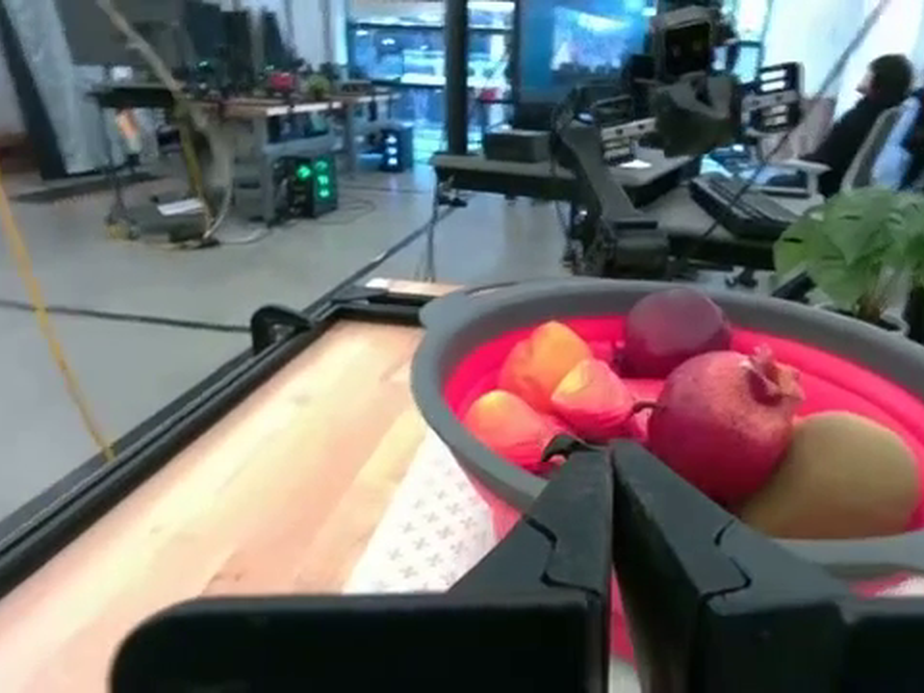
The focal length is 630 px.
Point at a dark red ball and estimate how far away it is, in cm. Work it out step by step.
Pixel: (720, 426)
Edges: (673, 372), (784, 458)
Size in pixels = √((784 − 673)² + (458 − 372)²) = 140 px
Actual size ≈ 4.4 cm
Distance = focal length × actual size ÷ size in pixels = 630 × 4.4 ÷ 140 = 19.8 cm
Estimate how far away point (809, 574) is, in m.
0.062
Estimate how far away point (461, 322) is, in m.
0.257
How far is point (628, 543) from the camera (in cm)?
8.7
